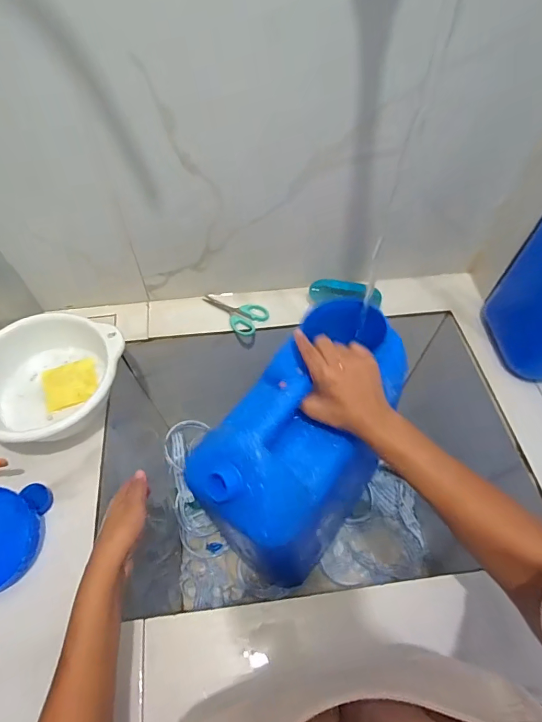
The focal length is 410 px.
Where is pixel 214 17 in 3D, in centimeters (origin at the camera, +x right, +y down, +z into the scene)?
(-6.1, -36.4, 44.1)

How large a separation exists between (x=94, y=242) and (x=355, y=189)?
0.403 m

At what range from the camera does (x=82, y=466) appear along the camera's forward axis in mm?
565

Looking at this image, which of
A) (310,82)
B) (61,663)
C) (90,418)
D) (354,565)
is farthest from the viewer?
(354,565)

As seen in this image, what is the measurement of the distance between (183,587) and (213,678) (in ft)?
1.374

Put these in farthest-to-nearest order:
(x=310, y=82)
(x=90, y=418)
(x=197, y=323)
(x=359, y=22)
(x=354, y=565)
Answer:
(x=354, y=565) → (x=197, y=323) → (x=90, y=418) → (x=310, y=82) → (x=359, y=22)

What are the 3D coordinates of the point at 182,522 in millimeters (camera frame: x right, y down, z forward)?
(-194, 355, 873)

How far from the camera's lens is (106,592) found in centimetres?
38.5

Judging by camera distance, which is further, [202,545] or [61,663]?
[202,545]

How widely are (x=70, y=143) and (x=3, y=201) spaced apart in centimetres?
13.1

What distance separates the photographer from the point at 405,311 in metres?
0.789

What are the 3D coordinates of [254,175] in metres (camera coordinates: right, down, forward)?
(-0.023, -0.255, 0.569)

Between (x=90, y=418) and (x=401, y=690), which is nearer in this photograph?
(x=401, y=690)

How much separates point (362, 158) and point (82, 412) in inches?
20.23

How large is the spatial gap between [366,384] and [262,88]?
37.1 cm

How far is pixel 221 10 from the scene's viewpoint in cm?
43.8

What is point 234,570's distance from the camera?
2.794 ft

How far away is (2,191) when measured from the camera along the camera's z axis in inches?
21.03

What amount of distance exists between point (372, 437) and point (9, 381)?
532 mm

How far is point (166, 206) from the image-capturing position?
58.7 centimetres

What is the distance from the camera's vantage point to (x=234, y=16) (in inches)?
17.48

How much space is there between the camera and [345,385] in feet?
1.466

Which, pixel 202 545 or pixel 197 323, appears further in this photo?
pixel 202 545
